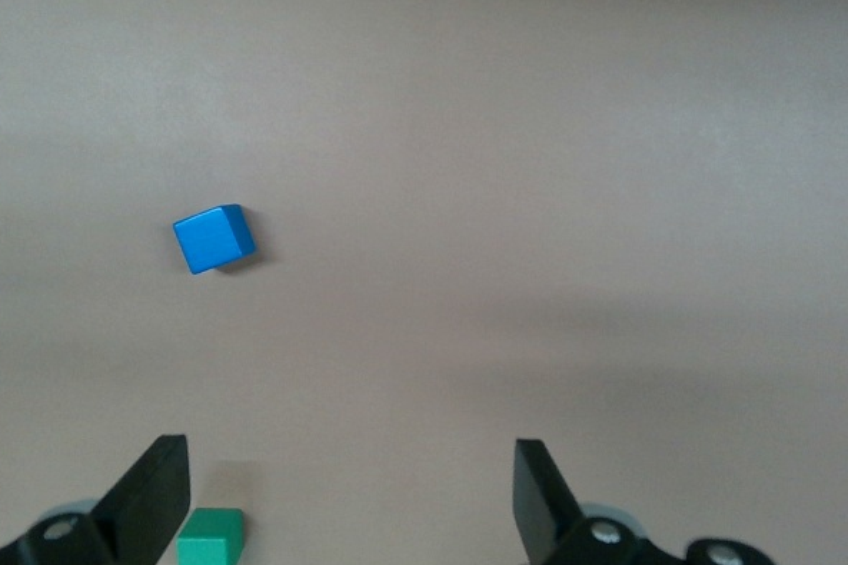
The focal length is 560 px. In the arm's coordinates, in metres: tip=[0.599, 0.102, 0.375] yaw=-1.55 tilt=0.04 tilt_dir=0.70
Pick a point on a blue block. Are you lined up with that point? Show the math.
Blue block: pixel (215, 239)
Going straight down, the gripper lands at: (388, 277)
Offset right in the image: about -0.151 m
Offset up in the image: about 0.042 m
Image right, in the arm's axes = (cos(yaw), sin(yaw)) = (cos(-1.55), sin(-1.55)) = (0.021, -1.000)
Image up, in the arm's axes = (-sin(yaw), cos(yaw)) = (1.000, 0.021)
Move = offset right * image right + offset up * image up = -0.151 * (0.021, -1.000) + 0.042 * (1.000, 0.021) = (0.039, 0.152) m
New position = tip + move = (0.599, 0.102) + (0.039, 0.152) = (0.638, 0.254) m
Distance to move = sqrt(0.039^2 + 0.152^2) = 0.157 m
Lined up (within 0.02 m)? 0.157 >= 0.02, so no
